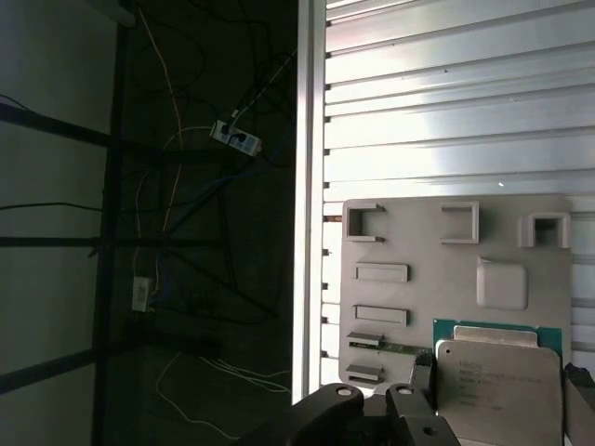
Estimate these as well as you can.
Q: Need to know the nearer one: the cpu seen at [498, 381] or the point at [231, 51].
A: The cpu seen at [498, 381]
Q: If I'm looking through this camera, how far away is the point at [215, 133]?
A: Approximately 141 centimeters
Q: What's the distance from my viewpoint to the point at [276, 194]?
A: Approximately 130 centimeters
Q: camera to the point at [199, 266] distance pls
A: Approximately 143 centimeters
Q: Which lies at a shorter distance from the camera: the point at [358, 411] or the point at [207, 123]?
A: The point at [358, 411]
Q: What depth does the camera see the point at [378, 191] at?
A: Approximately 36 centimeters
